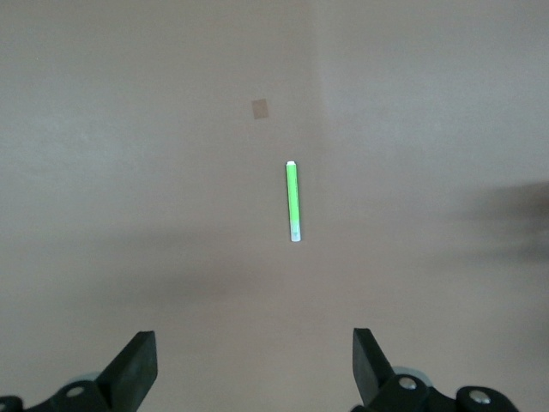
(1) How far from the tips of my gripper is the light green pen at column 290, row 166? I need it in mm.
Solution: 401 mm, roughly.
